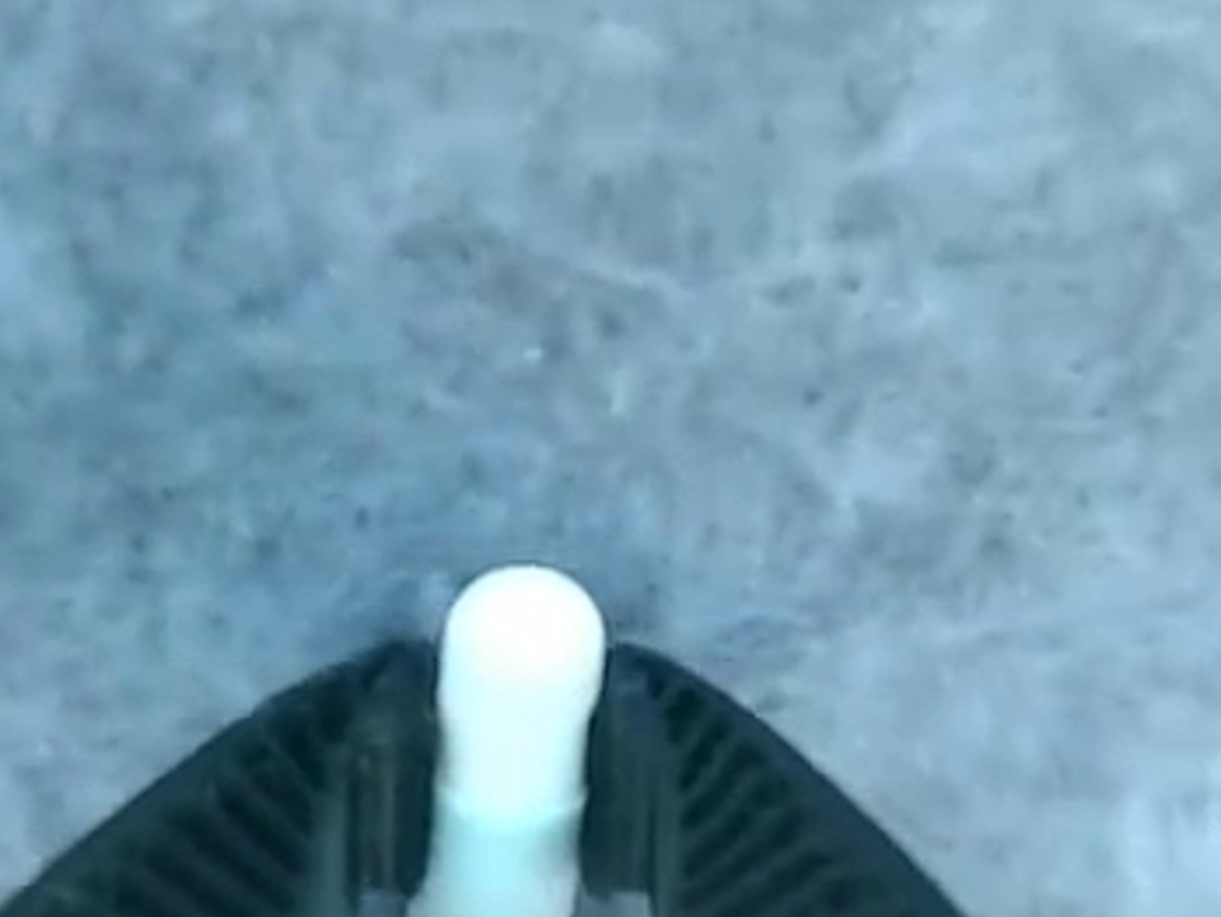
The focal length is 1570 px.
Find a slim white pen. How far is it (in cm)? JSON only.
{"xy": [523, 624], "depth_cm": 11.0}
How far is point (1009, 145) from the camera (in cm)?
10.0
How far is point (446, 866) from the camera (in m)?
0.115
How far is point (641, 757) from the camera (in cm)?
10.5
